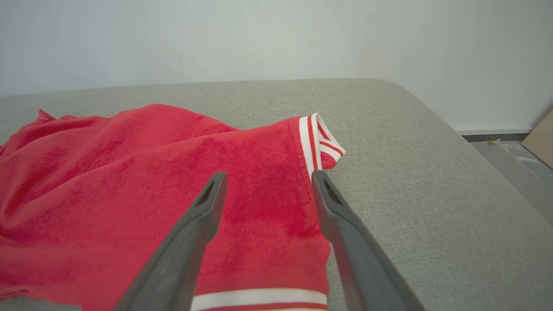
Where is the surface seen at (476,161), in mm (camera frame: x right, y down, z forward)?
(262, 8, 268)

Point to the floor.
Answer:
(519, 159)

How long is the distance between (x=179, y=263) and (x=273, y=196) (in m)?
0.113

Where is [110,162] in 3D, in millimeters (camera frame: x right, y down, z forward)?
(-172, 7, 216)

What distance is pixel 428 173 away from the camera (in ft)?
0.788

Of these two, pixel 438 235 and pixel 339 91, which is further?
pixel 339 91

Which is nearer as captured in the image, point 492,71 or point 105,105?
point 105,105

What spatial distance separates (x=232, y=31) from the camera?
534mm

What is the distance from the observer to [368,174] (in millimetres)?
234

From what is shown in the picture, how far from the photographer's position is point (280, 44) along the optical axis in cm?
56.1

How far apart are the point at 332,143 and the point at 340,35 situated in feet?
1.570

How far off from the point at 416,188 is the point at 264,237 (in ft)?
0.567

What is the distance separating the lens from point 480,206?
0.688 feet

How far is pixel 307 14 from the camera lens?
0.525 metres

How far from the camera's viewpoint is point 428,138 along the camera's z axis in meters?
0.295

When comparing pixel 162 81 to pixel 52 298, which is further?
pixel 162 81

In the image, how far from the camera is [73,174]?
20.2 cm

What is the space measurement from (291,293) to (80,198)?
19.6 cm
